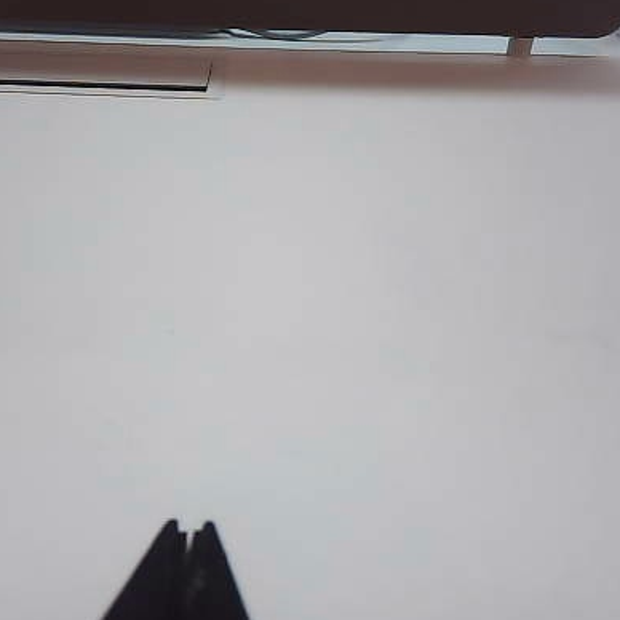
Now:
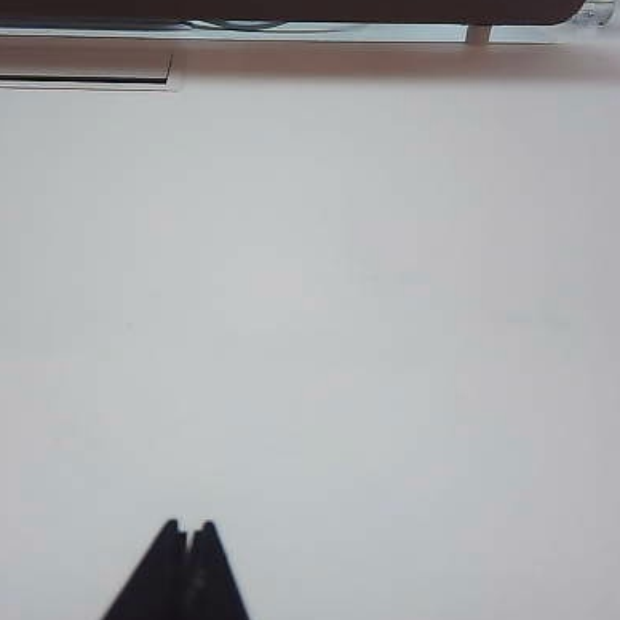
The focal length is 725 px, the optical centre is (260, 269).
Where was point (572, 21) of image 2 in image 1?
[617, 34]
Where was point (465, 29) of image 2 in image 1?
[507, 41]
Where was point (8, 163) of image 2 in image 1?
[48, 168]
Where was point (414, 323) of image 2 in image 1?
[451, 338]
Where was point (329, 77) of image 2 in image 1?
[368, 87]
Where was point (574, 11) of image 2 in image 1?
[619, 25]
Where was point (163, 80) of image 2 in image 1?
[202, 88]
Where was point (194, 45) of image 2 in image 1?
[235, 54]
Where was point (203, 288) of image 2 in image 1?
[238, 297]
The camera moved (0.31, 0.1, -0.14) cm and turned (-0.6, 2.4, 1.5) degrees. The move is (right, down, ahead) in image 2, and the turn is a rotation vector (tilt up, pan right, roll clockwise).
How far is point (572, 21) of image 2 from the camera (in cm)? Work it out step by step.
Match in image 1: (617, 34)
Lens distortion: small
Corrected for the turn = (617, 34) rotated by (0.6, -2.4, -1.5) degrees = (575, 21)
Shift in x = 575 - 572 = 3 px, too small to triangulate
Estimated depth ≈ 80.8 cm
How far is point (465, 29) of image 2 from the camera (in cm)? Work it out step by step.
Match in image 1: (507, 41)
Lens distortion: small
Corrected for the turn = (507, 41) rotated by (0.6, -2.4, -1.5) degrees = (468, 30)
Shift in x = 468 - 465 = 3 px, too small to triangulate
Estimated depth ≈ 79.0 cm
